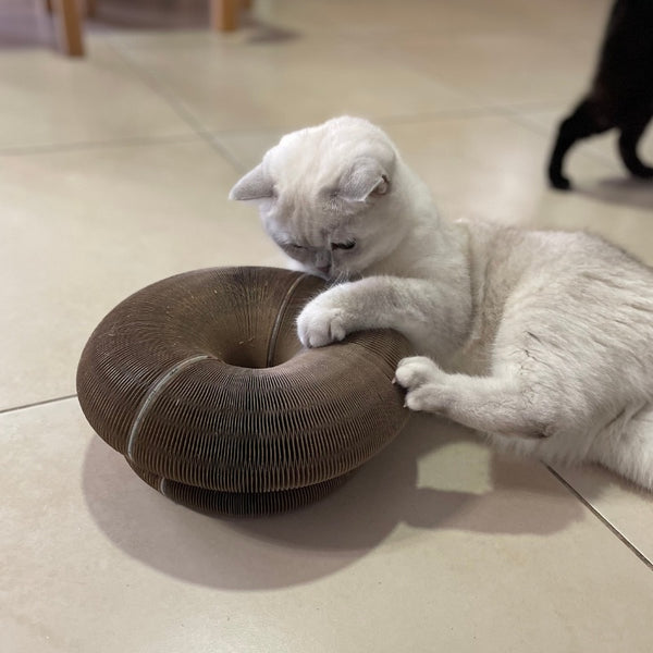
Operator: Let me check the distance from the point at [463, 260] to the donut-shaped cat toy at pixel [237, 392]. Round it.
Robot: 0.28 meters.
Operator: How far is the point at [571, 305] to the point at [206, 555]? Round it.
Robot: 0.36 meters.
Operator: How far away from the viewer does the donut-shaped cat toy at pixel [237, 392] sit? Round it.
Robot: 0.79 meters.
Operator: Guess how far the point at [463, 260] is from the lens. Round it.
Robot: 0.97 meters.
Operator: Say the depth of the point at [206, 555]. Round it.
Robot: 0.81 meters.
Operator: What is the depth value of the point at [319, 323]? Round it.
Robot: 0.85 meters.
